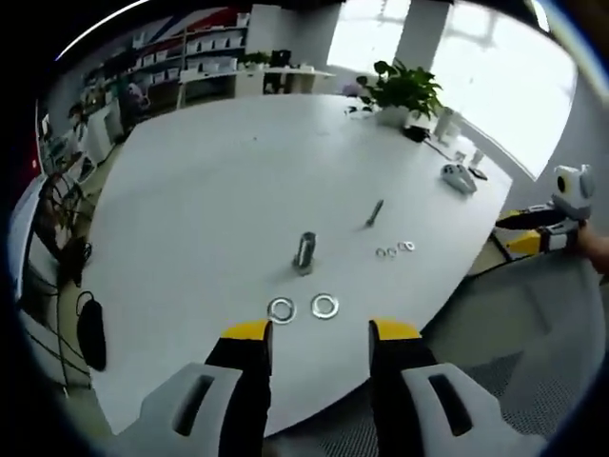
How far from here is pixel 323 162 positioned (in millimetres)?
484

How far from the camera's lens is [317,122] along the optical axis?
0.68 meters

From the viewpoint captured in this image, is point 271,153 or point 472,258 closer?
point 472,258

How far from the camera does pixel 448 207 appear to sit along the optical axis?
47.1 cm

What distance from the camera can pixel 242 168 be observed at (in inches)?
16.45

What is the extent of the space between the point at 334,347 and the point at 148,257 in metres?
0.31

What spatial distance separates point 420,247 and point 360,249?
131 millimetres

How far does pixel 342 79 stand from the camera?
9.975 ft

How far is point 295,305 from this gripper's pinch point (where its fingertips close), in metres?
0.13

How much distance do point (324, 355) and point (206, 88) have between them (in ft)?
17.97

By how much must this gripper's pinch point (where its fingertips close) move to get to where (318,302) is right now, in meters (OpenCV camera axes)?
(0.003, 0.043, 0.132)

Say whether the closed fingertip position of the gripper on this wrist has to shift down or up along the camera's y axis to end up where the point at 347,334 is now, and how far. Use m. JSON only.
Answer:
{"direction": "down", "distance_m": 0.081}

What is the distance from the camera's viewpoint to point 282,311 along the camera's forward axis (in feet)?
0.78

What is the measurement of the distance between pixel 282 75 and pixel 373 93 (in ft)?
10.78

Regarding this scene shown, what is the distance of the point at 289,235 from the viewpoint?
0.32 meters

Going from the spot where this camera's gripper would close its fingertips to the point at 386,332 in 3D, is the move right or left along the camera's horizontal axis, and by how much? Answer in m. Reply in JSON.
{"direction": "right", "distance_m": 0.035}

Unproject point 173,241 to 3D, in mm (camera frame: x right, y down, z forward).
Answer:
(-238, 16, 270)

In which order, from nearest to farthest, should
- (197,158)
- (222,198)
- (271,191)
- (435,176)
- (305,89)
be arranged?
(222,198) → (271,191) → (197,158) → (435,176) → (305,89)

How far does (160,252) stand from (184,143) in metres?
0.41

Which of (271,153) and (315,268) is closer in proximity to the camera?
(315,268)

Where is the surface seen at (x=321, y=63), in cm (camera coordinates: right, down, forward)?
(6.2, -359.2, 319.4)

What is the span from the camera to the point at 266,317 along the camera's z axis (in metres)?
0.23

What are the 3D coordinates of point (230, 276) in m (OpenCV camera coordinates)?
(-0.121, 0.062, 0.255)

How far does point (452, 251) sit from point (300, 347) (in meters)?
0.35

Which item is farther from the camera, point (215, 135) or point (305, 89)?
point (305, 89)

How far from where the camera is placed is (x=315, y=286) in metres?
0.27

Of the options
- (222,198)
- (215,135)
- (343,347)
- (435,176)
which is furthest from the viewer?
(435,176)
